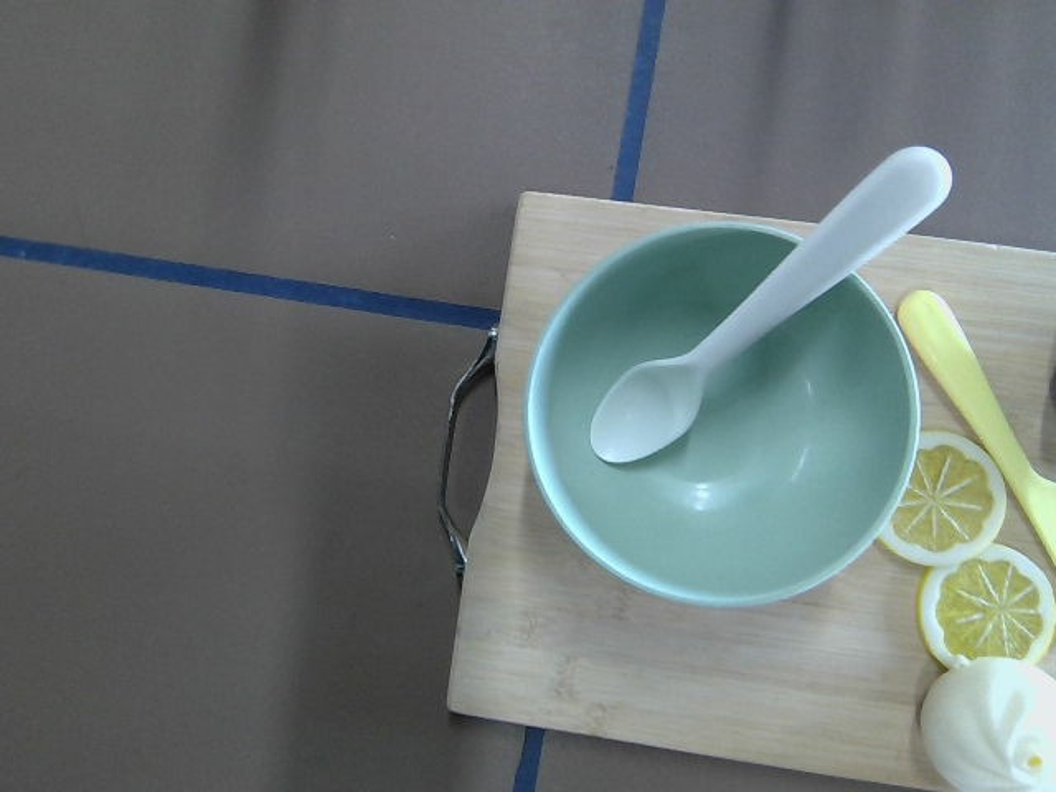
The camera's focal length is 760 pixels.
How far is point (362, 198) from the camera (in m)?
0.368
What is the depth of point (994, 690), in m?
0.307
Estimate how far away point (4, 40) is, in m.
0.383
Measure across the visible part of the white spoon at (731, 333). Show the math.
Real span ~ 16.0 cm
Edge pixels: (597, 454), (935, 151)
Span in pixels = sqrt((935 - 597)**2 + (454 - 151)**2) = 454 px
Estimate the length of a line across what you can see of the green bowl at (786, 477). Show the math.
Real span ~ 13.4 cm
Edge pixels: (558, 311), (884, 521)
Span in pixels = sqrt((884 - 558)**2 + (521 - 311)**2) = 388 px
